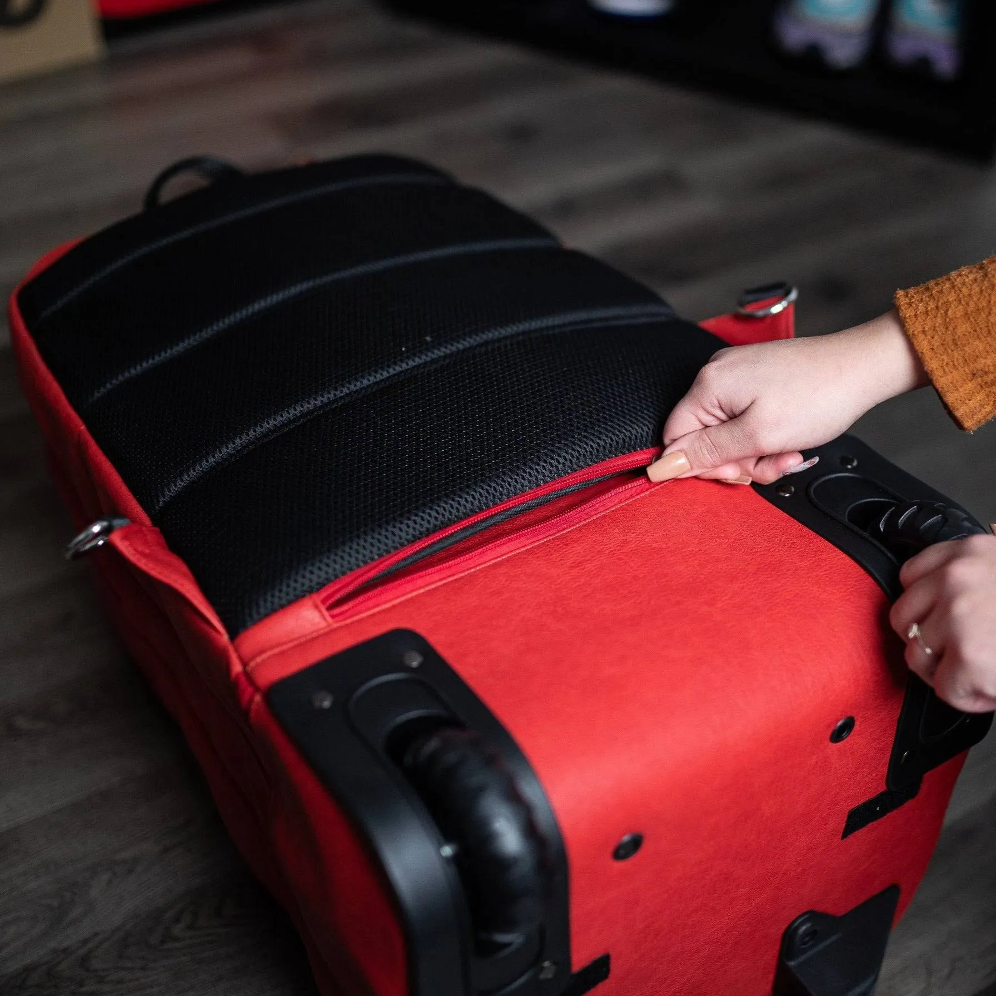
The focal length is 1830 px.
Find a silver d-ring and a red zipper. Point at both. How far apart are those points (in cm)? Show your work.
Silver d-ring: pixel (94, 536), depth ≈ 79.1 cm
Red zipper: pixel (509, 543), depth ≈ 78.2 cm
Gap in the image plane ≈ 18.0 cm
Depth gap = 79.1 - 78.2 = 0.9 cm
Distance = √(gap in the image plane² + depth gap²) = √(18.0² + 0.9²) = 18.0 cm
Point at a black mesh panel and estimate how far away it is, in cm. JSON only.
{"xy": [344, 365], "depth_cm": 86.5}
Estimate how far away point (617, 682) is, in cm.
72.3
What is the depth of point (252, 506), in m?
0.802
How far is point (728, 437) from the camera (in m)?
0.811
